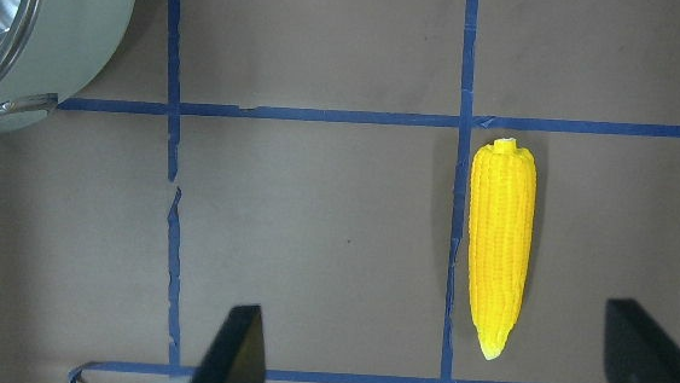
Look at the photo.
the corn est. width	47 millimetres
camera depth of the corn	427 millimetres
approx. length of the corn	185 millimetres
